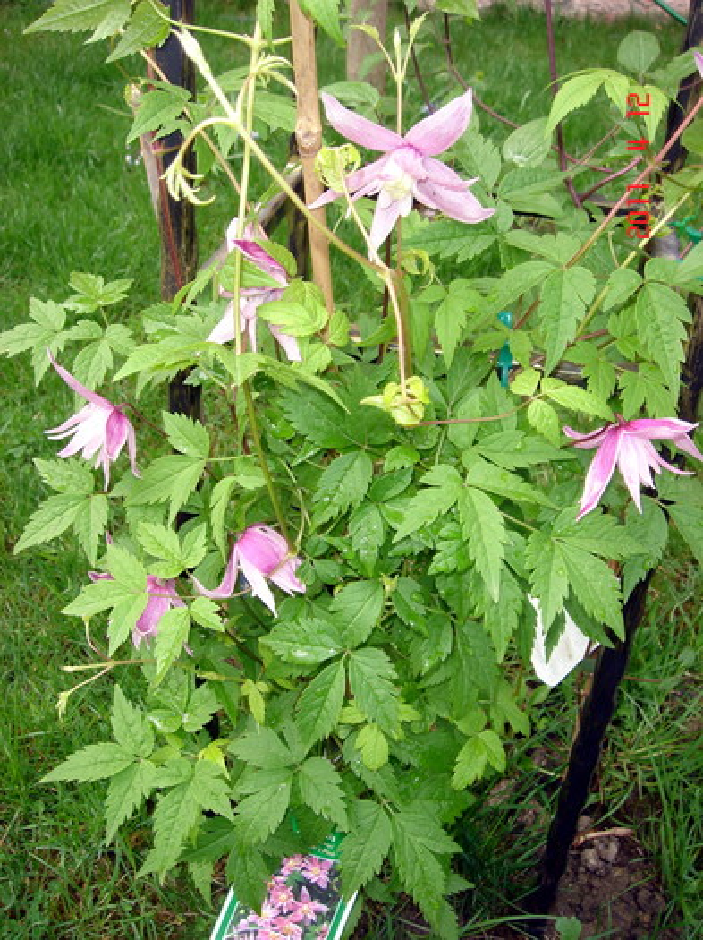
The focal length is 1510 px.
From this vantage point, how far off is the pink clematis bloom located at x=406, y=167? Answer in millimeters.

About 529 millimeters.

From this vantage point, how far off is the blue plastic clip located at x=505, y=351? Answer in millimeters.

About 665 millimeters.

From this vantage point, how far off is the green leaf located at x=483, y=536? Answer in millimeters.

About 572 millimeters.

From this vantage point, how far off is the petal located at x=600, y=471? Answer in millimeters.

About 587 millimeters.

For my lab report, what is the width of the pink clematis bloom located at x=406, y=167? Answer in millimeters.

66 millimeters or so.

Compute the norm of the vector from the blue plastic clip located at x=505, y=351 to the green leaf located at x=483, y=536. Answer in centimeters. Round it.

12 centimeters

